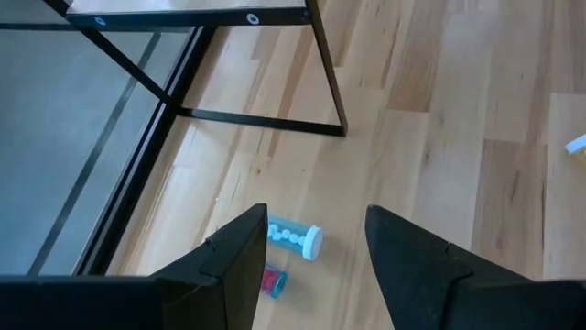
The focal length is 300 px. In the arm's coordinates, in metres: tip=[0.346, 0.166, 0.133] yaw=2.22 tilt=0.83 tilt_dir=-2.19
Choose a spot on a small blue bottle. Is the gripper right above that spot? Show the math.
Small blue bottle: pixel (298, 237)
Where the gripper would land: (363, 263)
Error right in the picture ~ -0.046 m
Error up in the picture ~ 0.019 m
Picture right, in the arm's axes = (cos(yaw), sin(yaw)) = (cos(2.22), sin(2.22)) = (-0.605, 0.797)
Picture up, in the arm's axes = (-sin(yaw), cos(yaw)) = (-0.797, -0.605)
Move = error right * picture right + error up * picture up = -0.046 * (-0.605, 0.797) + 0.019 * (-0.797, -0.605) = (0.013, -0.048) m
Goal = tip + move = (0.346, 0.166) + (0.013, -0.048) = (0.359, 0.118) m
Distance to move = sqrt(0.013**2 + (-0.048)**2) = 0.050 m
Lined up (within 0.02 m)? 0.050 >= 0.02, so no
